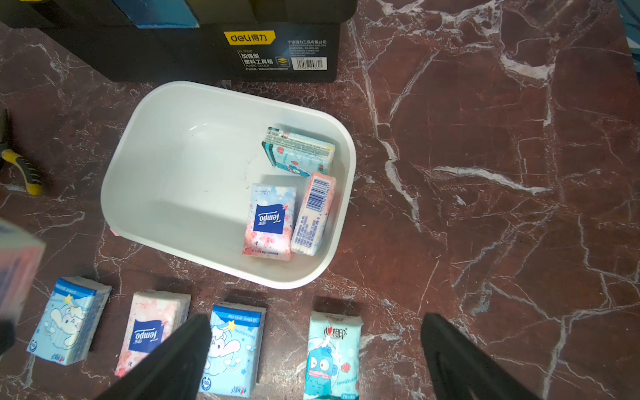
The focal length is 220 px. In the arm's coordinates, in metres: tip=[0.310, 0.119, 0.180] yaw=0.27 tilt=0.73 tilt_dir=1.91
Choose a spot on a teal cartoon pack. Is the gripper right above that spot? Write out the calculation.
Teal cartoon pack: at (61, 340)
Spot straight below the gripper: (324, 286)
Gap right in the image ≈ -0.278 m
Gap up in the image ≈ -0.053 m
Image right, in the arm's axes = (cos(yaw), sin(yaw)) = (cos(0.27), sin(0.27)) = (0.964, 0.267)
Image up, in the arm's axes = (-sin(yaw), cos(yaw)) = (-0.267, 0.964)
Move = gap right × image right + gap up × image up = -0.278 × (0.964, 0.267) + (-0.053) × (-0.267, 0.964) = (-0.254, -0.125) m
Goal = tip + move = (0.310, 0.119) + (-0.254, -0.125) = (0.056, -0.006) m
Length of the move = √((-0.254)² + (-0.125)²) = 0.283 m
Lined up (within 0.02 m)? 0.283 ≥ 0.02, so no
